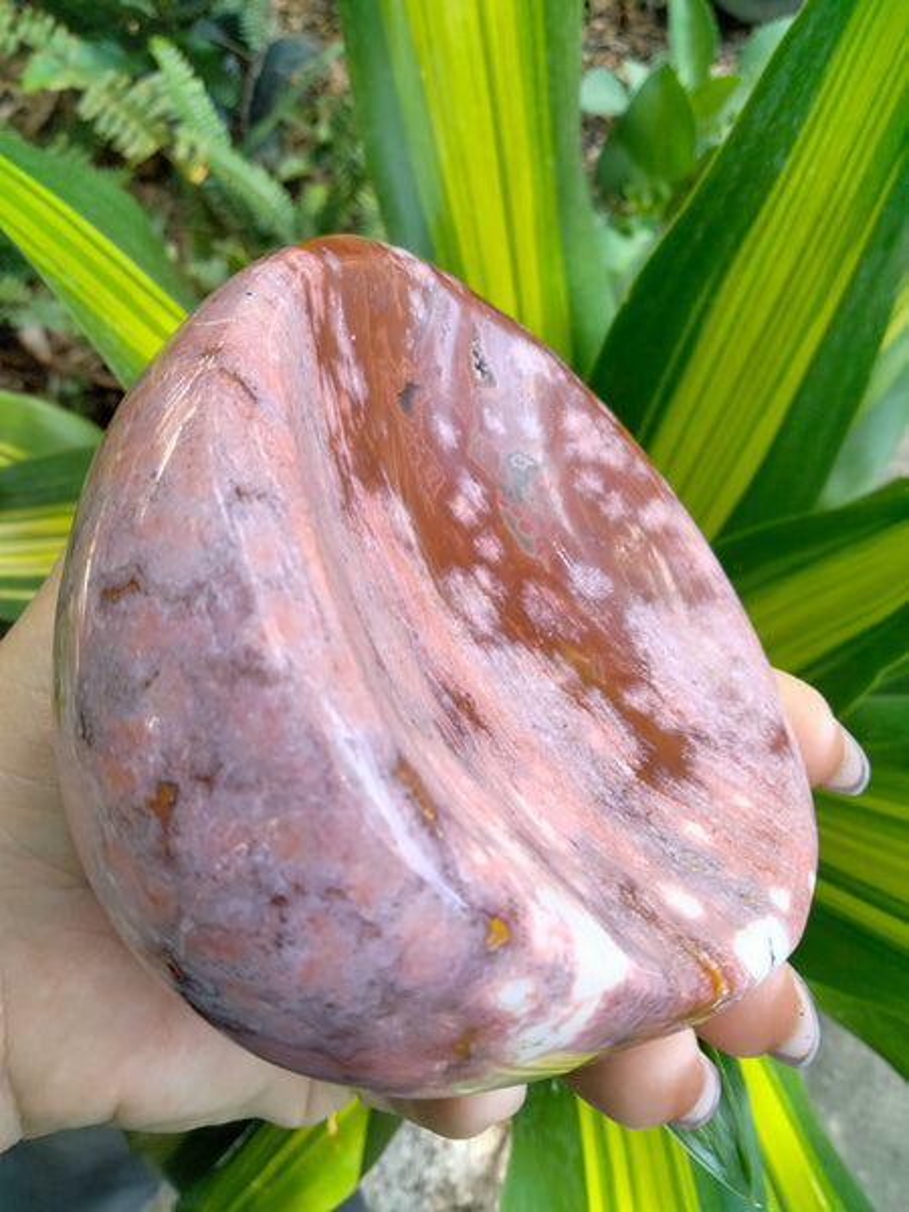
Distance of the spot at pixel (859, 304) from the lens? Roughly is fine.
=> 33 cm.
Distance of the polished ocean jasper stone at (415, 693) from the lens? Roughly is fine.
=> 21 cm.
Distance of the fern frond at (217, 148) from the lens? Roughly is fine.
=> 56 cm.
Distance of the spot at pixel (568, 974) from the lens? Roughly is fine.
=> 20 cm.
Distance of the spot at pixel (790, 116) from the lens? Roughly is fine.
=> 32 cm.
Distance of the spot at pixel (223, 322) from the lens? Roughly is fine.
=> 21 cm.
